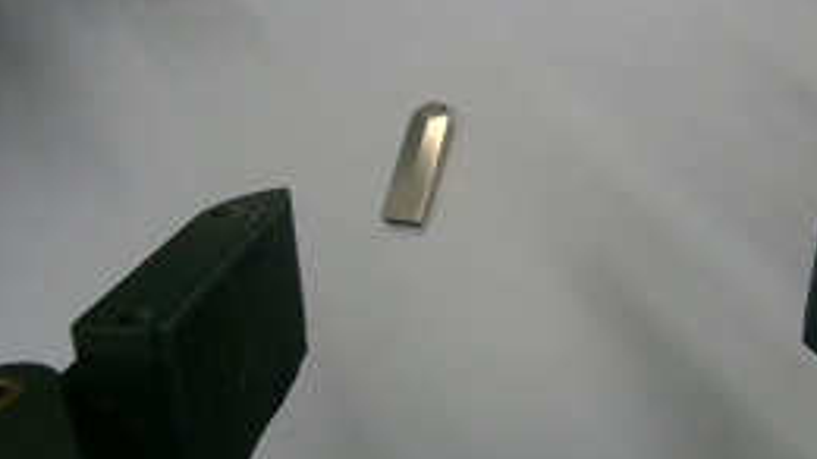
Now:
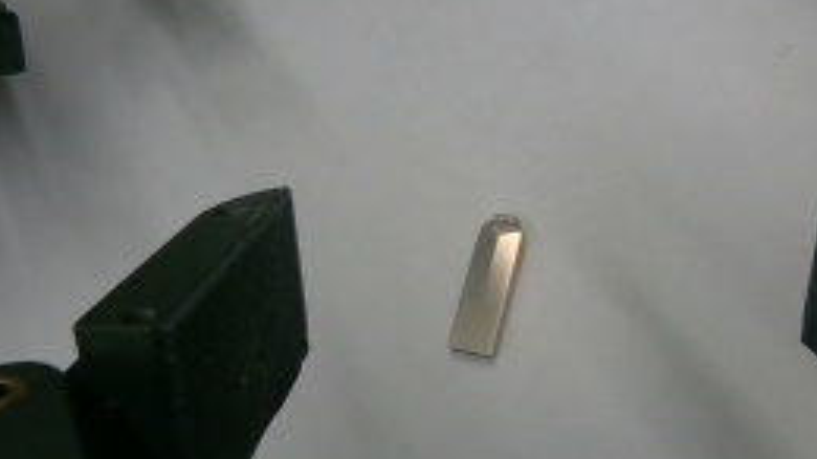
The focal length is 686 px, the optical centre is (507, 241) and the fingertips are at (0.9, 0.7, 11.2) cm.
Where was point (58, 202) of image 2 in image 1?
[17, 131]
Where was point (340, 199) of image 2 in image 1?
[286, 104]
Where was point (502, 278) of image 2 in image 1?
[430, 154]
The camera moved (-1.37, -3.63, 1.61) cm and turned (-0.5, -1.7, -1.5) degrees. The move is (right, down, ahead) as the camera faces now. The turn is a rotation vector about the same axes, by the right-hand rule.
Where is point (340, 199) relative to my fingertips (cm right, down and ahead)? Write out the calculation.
In image 1: (286, 104)
Lens distortion: small
With the camera's turn undone = (286, 104) rotated by (0.5, 1.7, 1.5) degrees = (312, 94)
Parallax in y = 94 - 199 = -105 px
Pixels from centre = 94 - 241 = -147 px
Depth = (focal length · move down - pixels from centre · move ahead) / parallax = (686 · (-3.63) - (-147) · 1.61) / (-105) = (-2490.18 - (-236.67)) / (-105) = -2253.51 / (-105) = 21.5 cm
Right of the camera = (x - centre x) · depth / focal length = (340 - 507) · 21.5 / 686 = -5.2 cm
Down from the camera = (y - centre y) · depth / focal length = (199 - 241) · 21.5 / 686 = -1.3 cm
Offset = (right, down, depth) - fingertips = (-5.2, -1.3, 21.5) - (0.9, 0.7, 11.2) = (-6.1, -2.0, 10.3) cm
Would closing now pinch that exact spot? no
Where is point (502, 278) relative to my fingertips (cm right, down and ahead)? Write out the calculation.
In image 1: (430, 154)
Lens distortion: small
With the camera's turn undone = (430, 154) rotated by (0.5, 1.7, 1.5) degrees = (453, 146)
Parallax in y = 146 - 278 = -132 px
Pixels from centre = 146 - 241 = -95 px
Depth = (focal length · move down - pixels from centre · move ahead) / parallax = (686 · (-3.63) - (-95) · 1.61) / (-132) = (-2490.18 - (-152.95)) / (-132) = -2337.23 / (-132) = 17.7 cm
Right of the camera = (x - centre x) · depth / focal length = (502 - 507) · 17.7 / 686 = -0.1 cm
Down from the camera = (y - centre y) · depth / focal length = (278 - 241) · 17.7 / 686 = 1.0 cm
Offset = (right, down, depth) - fingertips = (-0.1, 1.0, 17.7) - (0.9, 0.7, 11.2) = (-1.0, 0.3, 6.5) cm
Would closing now pinch that exact spot? no
